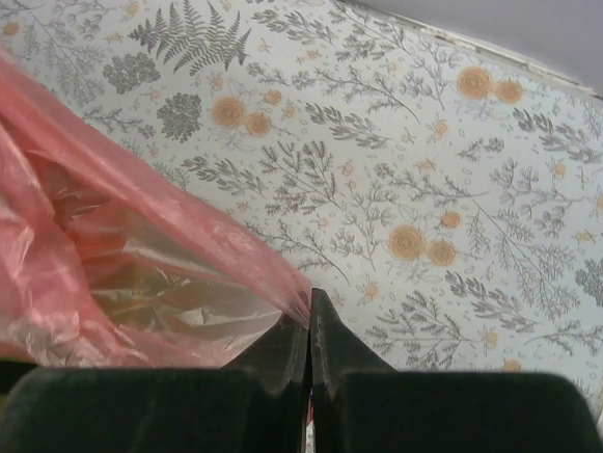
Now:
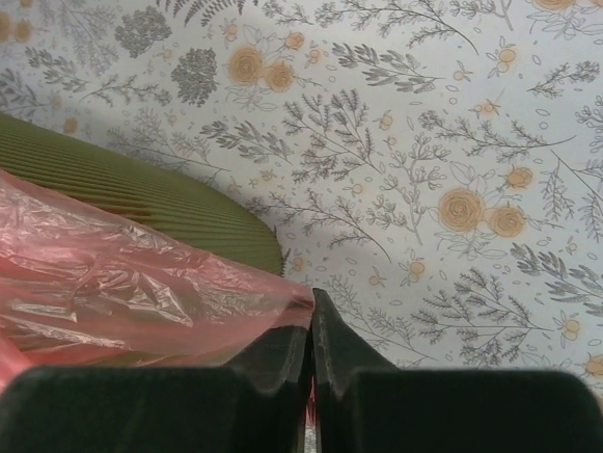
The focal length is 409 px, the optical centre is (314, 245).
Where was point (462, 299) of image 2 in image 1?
[407, 316]
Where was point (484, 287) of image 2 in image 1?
[425, 306]
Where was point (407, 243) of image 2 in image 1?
[363, 269]
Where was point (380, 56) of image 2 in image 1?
[344, 117]
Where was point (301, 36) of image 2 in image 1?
[279, 94]
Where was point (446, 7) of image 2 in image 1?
[396, 87]
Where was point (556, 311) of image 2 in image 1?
[480, 325]
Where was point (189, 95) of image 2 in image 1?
[173, 131]
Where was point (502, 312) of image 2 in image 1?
[439, 327]
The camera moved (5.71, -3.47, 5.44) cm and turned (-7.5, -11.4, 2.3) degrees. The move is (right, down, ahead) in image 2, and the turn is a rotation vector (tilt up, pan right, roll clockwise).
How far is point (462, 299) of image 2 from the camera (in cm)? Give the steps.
Same point in image 1: (407, 316)
Lens distortion: small
With the camera's turn undone = (407, 316) rotated by (7.5, 11.4, -2.3) degrees = (498, 259)
Parallax in y = 259 − 299 = -40 px
Pixels from centre = 259 − 245 = 14 px
Depth = (focal length × move down − pixels from centre × move ahead) / parallax = (409 × (-3.47) − 14 × 5.44) / (-40) = (-1419.23 − 76.16) / (-40) = -1495.39 / (-40) = 37.4 cm
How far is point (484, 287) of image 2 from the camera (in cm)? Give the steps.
Same point in image 1: (425, 306)
Lens distortion: small
With the camera's turn undone = (425, 306) rotated by (7.5, 11.4, -2.3) degrees = (518, 248)
Parallax in y = 248 − 287 = -39 px
Pixels from centre = 248 − 245 = 3 px
Depth = (focal length × move down − pixels from centre × move ahead) / parallax = (409 × (-3.47) − 3 × 5.44) / (-39) = (-1419.23 − 16.32) / (-39) = -1435.55 / (-39) = 36.8 cm
